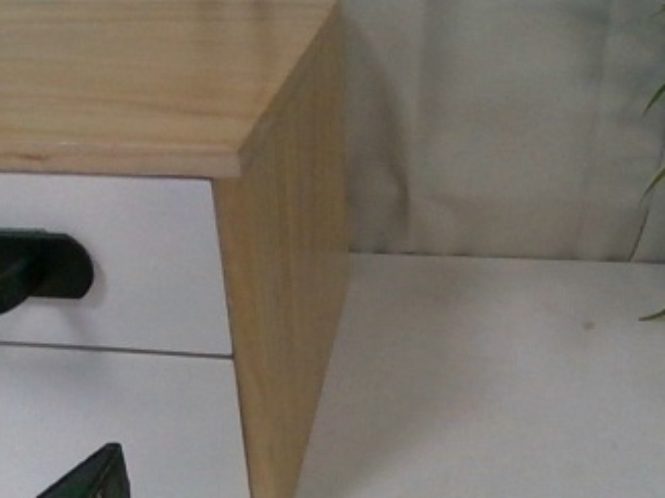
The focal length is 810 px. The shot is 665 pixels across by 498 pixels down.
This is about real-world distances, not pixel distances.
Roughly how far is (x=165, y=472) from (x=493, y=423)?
0.197 m

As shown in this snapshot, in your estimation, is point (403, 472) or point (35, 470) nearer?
point (35, 470)

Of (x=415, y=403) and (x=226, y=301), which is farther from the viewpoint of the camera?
(x=415, y=403)

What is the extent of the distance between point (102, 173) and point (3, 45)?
6.98 inches

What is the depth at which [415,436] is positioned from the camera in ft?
1.534

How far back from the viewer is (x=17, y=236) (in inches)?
12.56

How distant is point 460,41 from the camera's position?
54.7cm

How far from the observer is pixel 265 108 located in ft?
1.080

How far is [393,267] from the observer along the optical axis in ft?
2.088

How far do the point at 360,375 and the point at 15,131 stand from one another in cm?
27.9

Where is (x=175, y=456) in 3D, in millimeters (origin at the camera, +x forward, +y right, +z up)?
(372, -71, -95)

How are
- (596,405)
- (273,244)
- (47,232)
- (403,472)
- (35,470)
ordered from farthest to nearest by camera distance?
(596,405)
(403,472)
(35,470)
(273,244)
(47,232)

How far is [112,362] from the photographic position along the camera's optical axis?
1.139ft

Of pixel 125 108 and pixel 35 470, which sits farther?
pixel 35 470

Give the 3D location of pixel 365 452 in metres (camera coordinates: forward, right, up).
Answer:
(0.457, 0.019, -0.116)

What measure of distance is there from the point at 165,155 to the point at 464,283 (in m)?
0.358

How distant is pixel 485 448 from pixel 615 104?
0.260m

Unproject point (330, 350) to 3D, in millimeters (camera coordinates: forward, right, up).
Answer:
(537, -1, -68)

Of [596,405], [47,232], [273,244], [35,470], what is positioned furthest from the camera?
[596,405]

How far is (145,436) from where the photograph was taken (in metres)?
0.367

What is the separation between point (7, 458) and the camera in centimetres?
39.1

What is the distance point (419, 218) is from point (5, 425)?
0.348 metres

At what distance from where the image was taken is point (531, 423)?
0.472m
